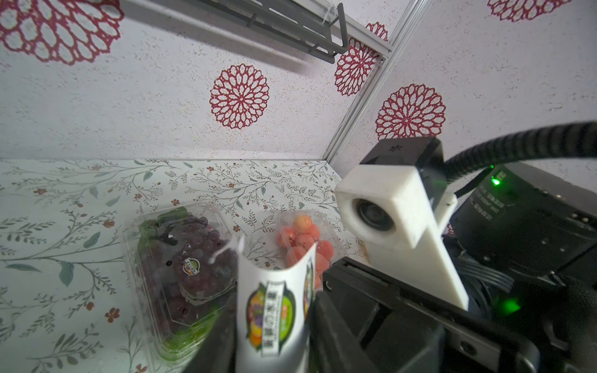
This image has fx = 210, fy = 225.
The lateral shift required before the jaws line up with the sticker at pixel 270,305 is 0.4 centimetres to the left.
